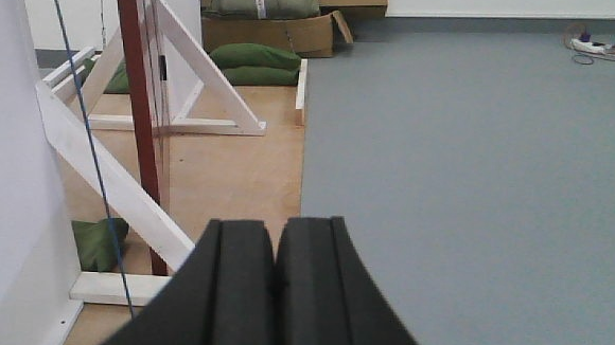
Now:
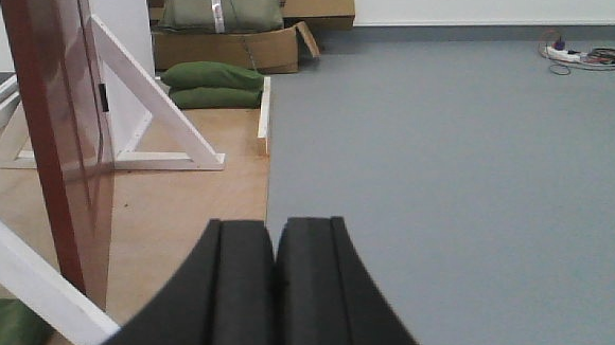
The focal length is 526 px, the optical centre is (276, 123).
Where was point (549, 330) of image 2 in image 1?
[547, 267]
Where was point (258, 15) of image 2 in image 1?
[297, 3]
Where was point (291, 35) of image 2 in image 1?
[326, 22]
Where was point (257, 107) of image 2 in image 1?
[294, 85]
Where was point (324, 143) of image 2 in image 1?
[355, 117]
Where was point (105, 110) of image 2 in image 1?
[164, 79]
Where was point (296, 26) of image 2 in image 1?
[331, 14]
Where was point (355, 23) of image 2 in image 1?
[388, 14]
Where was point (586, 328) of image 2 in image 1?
[581, 268]
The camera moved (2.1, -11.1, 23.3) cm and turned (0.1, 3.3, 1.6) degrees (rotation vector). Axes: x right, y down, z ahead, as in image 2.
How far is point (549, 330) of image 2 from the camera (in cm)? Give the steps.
Match in image 1: (547, 267)
Lens distortion: small
Corrected for the turn = (547, 267) rotated by (-0.1, -3.3, -1.6) degrees = (514, 257)
Disparity in y = 257 - 330 = -73 px
Pixels from centre = 257 - 123 = 134 px
Depth = (focal length × move down - pixels from centre × move ahead) / disparity = (526 × (-11.1) - 134 × 23.3) / (-73) = (-5838.6 - 3122.2) / (-73) = -8960.8 / (-73) = 122.8 cm
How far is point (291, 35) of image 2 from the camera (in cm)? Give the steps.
Match in image 1: (326, 22)
Lens distortion: small
Corrected for the turn = (326, 22) rotated by (-0.1, -3.3, -1.6) degrees = (293, 22)
Disparity in y = 22 - 35 = -13 px
Pixels from centre = 22 - 123 = -101 px
Depth = (focal length × move down - pixels from centre × move ahead) / disparity = (526 × (-11.1) - (-101) × 23.3) / (-13) = (-5838.6 - (-2353.3)) / (-13) = -3485.3 / (-13) = 268.1 cm
